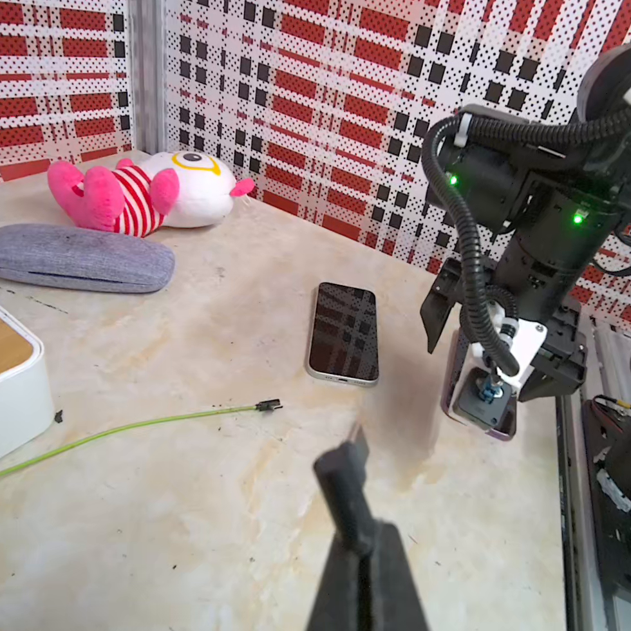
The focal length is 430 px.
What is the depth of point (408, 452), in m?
0.37
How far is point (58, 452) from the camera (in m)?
0.29
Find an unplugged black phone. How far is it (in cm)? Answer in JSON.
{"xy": [345, 309], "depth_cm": 49.3}
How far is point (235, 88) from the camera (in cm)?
68.6
